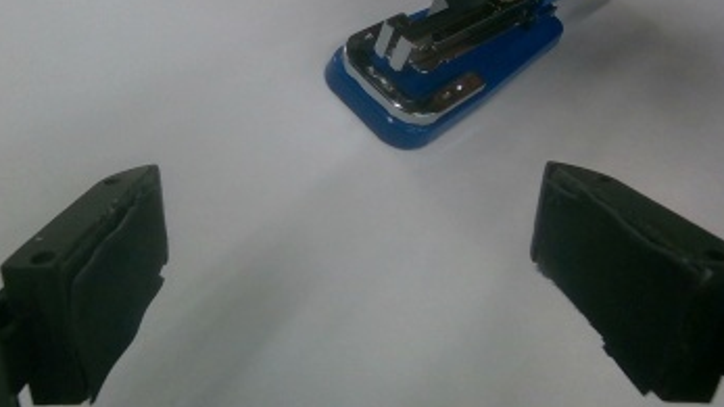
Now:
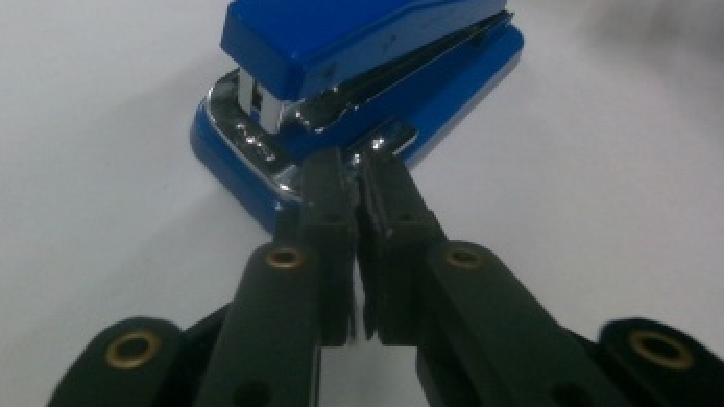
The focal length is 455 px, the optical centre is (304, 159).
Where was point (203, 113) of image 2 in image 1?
[338, 60]
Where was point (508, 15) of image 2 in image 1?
[553, 8]
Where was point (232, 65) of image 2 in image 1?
[349, 32]
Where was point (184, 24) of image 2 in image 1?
[312, 0]
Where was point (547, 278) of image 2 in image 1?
hidden
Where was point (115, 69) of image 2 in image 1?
[269, 28]
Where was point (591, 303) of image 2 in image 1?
hidden
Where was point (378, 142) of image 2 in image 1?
[460, 88]
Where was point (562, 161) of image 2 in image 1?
[588, 119]
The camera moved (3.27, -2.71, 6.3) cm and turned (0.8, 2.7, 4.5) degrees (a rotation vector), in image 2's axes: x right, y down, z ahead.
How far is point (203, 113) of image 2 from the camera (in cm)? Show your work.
Match in image 1: (338, 60)
Lens distortion: small
With the camera's turn undone = (338, 60) rotated by (-0.8, -2.7, -4.5) degrees = (309, 65)
Shift in x = 309 - 203 = 106 px
Pixels from centre = 309 - 304 = 5 px
Depth = (focal length * move right - pixels from centre * move ahead) / shift = (455 * 3.27 - 5 * 6.3) / 106 = (1487.85 - 31.5) / 106 = 1456.35 / 106 = 13.7 cm
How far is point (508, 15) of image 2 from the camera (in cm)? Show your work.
Match in image 1: (553, 8)
Lens distortion: small
With the camera's turn undone = (553, 8) rotated by (-0.8, -2.7, -4.5) degrees = (513, 1)
Shift in y = 1 - 15 = -14 px
Pixels from centre = 1 - 159 = -158 px
Depth = (focal length * move down - pixels from centre * move ahead) / shift = (455 * (-2.71) - (-158) * 6.3) / (-14) = (-1233.05 - (-995.4)) / (-14) = -237.65 / (-14) = 17.0 cm
